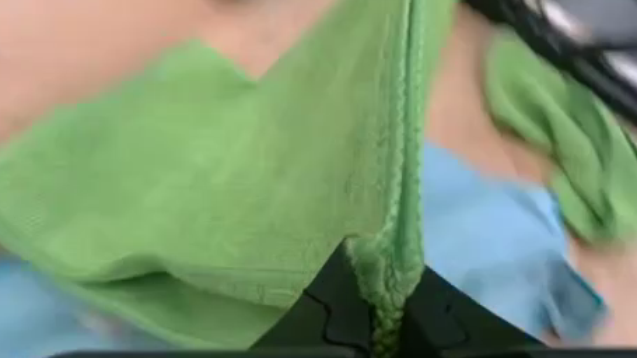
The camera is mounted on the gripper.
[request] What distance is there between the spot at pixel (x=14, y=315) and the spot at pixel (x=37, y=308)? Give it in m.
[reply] approx 0.009 meters
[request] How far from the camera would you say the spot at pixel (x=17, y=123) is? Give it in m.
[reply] 0.257 meters or so.
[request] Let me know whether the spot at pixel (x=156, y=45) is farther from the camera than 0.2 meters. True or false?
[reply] True.
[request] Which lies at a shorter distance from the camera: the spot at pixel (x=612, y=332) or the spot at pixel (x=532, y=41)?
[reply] That's the spot at pixel (x=612, y=332).
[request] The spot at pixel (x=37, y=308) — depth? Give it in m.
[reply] About 0.209 meters.
